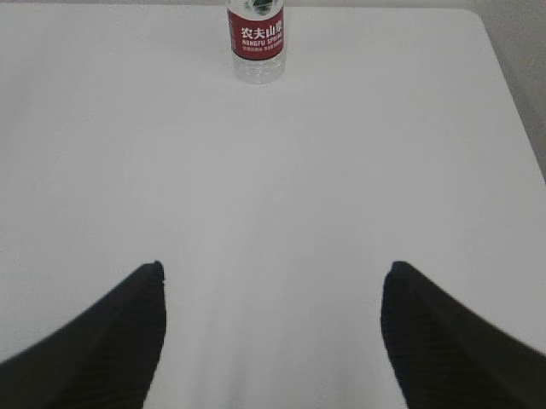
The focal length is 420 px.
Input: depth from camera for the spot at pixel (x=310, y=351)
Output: 12.6 inches.
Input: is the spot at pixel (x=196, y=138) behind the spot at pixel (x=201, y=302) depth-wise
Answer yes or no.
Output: Yes.
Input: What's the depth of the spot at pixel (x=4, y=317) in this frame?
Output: 13.6 inches.
